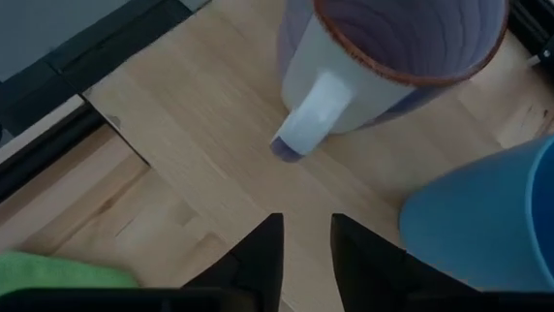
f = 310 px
How far the fingers are from the green cloth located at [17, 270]?
A. 0.55 m B. 0.29 m
-> B.
Does the blue cup lie left or right of the jaws?
A. left B. right
-> B.
how far ahead of the gripper tips is the blue cup along its axis
Roughly is fine.
-> 0.01 m.
